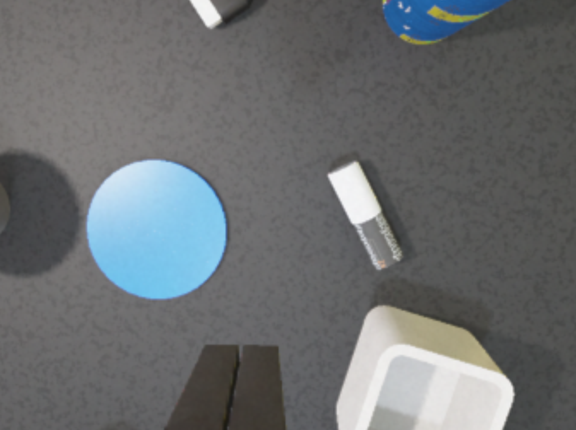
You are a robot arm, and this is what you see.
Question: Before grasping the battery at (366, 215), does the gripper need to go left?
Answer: no

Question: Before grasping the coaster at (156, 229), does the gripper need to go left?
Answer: yes

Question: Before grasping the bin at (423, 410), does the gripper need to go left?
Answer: no

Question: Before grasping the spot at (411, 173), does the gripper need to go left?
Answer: no

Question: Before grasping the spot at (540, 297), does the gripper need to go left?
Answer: no

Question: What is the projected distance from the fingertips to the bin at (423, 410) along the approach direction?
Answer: 21.4cm

